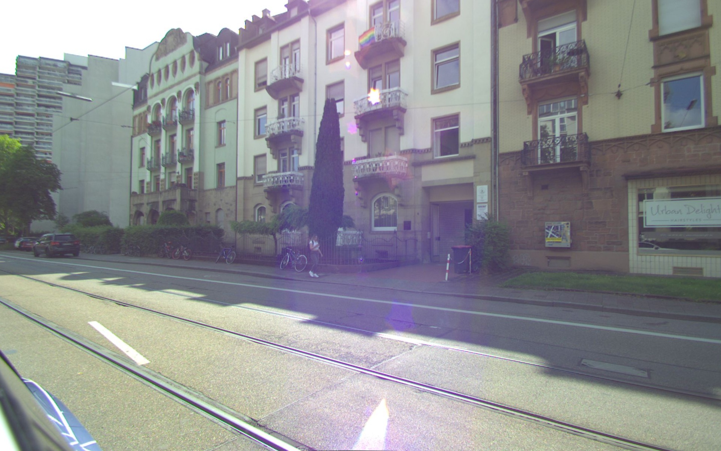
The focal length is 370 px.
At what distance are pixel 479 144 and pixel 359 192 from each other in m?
6.79

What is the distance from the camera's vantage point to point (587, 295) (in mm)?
9470

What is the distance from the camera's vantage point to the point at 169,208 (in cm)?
3167

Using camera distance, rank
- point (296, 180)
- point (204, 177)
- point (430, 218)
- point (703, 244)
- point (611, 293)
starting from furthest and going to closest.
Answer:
point (204, 177) → point (296, 180) → point (430, 218) → point (703, 244) → point (611, 293)

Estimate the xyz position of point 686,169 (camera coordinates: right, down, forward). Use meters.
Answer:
(10.99, -1.77, 12.42)

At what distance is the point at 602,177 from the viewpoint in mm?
14586

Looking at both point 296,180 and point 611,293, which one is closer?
point 611,293

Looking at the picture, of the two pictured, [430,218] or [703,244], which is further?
[430,218]

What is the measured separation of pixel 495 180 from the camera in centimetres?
1718

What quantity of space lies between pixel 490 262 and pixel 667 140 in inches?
293

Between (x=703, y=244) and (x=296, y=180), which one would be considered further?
(x=296, y=180)

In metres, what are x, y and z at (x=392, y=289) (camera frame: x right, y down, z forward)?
(1.14, 1.94, 11.51)

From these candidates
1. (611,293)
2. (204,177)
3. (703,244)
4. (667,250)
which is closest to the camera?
(611,293)

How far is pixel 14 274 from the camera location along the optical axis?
14.6 meters

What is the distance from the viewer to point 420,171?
1928cm

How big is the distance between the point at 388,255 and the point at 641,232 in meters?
10.8

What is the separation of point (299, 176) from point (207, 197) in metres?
11.9

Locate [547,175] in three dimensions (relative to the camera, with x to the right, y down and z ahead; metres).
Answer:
(8.14, -2.01, 15.86)

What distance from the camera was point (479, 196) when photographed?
57.0ft

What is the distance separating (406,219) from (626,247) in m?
9.36

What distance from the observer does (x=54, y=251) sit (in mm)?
26275

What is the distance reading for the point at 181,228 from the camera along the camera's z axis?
84.1ft

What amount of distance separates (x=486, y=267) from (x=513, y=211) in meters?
3.64
